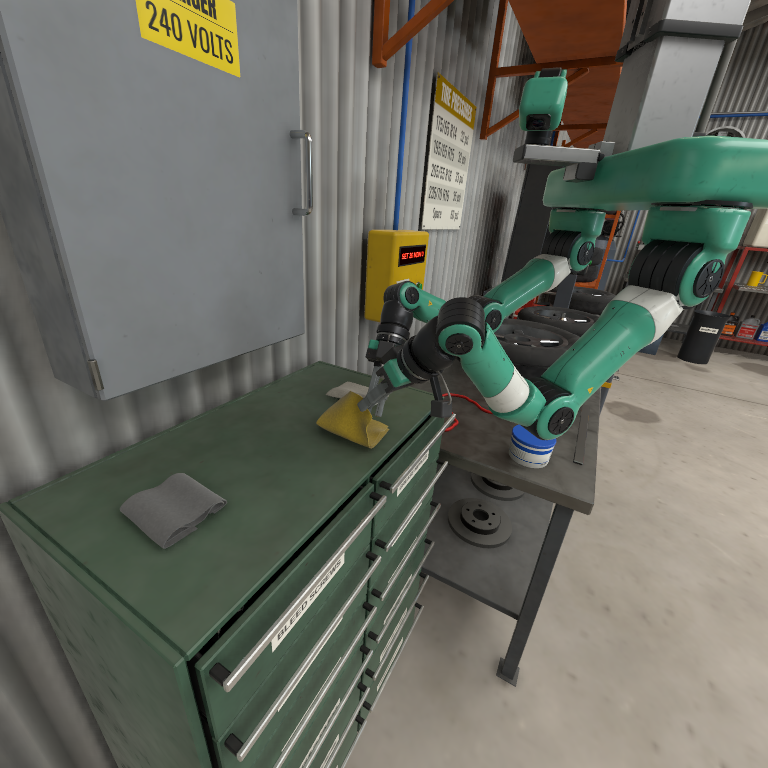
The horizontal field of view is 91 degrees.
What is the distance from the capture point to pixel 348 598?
0.605 meters

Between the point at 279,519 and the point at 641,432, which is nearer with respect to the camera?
the point at 279,519

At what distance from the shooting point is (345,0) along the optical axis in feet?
2.842

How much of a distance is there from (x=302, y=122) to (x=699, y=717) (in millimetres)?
2016

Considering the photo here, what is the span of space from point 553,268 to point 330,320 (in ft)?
2.029

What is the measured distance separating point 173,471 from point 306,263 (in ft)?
2.001

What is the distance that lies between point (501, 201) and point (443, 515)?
2.011 meters

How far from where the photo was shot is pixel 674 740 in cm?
109.9

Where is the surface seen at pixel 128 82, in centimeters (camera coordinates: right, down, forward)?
(-28.8, -34.0, 42.2)

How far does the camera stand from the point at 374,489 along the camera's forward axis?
0.658 metres

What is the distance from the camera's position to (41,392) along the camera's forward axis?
21.86 inches

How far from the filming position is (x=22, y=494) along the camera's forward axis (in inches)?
21.24

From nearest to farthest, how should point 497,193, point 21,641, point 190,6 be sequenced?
1. point 190,6
2. point 21,641
3. point 497,193

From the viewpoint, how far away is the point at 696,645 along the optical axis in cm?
135.8

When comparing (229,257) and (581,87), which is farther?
(581,87)

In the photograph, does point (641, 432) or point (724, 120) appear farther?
point (724, 120)

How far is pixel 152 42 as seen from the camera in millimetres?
433

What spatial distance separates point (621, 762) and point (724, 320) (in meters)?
4.695

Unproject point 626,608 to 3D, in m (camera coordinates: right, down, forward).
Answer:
(0.953, 0.883, 1.473)

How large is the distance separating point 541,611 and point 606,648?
224 mm

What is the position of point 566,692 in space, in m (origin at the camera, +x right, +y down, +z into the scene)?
(0.581, 0.983, 1.193)

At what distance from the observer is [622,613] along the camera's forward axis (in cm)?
145.2

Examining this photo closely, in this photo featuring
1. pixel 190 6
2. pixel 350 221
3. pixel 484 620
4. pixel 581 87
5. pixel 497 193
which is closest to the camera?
pixel 190 6
